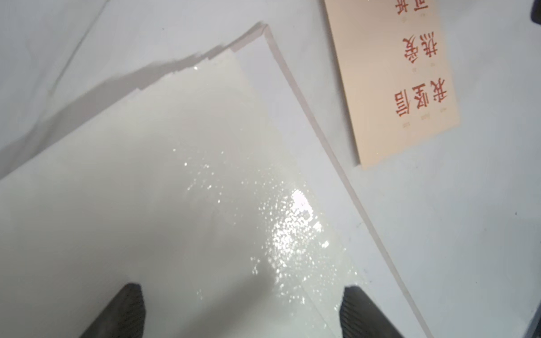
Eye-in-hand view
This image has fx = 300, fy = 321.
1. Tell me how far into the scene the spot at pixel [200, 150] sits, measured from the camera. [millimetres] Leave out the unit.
115
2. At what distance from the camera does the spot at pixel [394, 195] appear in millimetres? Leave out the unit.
173
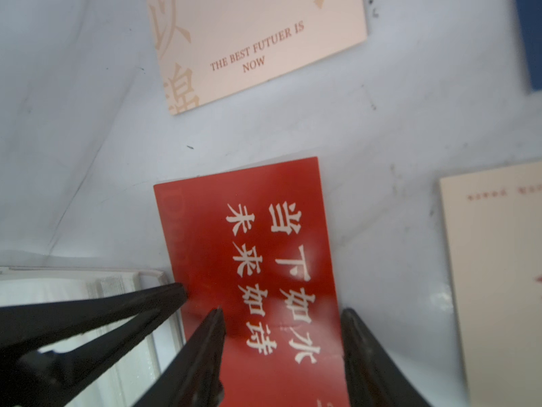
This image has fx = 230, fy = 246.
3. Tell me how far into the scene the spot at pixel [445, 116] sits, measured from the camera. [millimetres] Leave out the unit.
72
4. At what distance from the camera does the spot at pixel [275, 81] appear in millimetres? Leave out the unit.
93
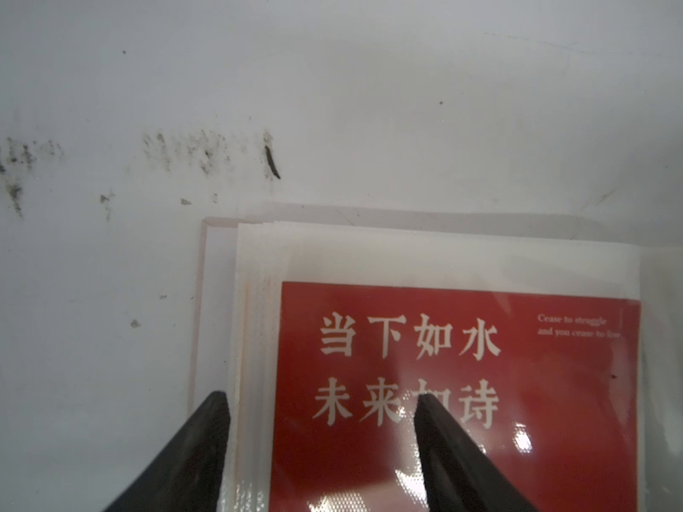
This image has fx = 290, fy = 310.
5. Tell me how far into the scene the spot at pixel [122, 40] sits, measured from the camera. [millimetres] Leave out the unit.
114
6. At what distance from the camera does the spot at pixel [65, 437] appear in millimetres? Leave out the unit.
104
